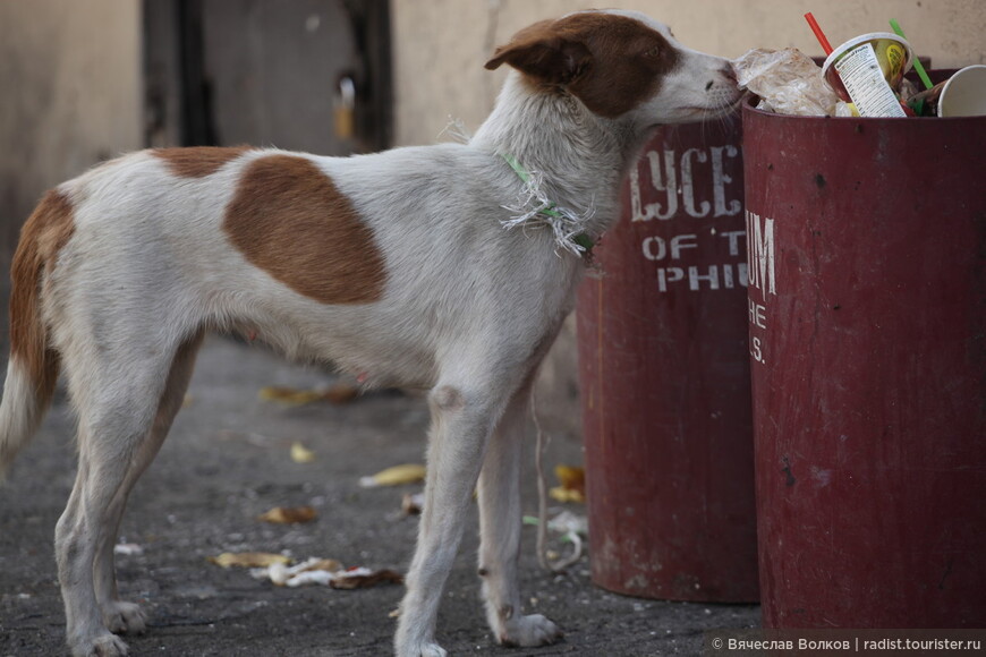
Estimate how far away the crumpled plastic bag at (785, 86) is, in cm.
614.1
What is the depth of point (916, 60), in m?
6.227
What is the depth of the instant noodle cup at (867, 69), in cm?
585.5
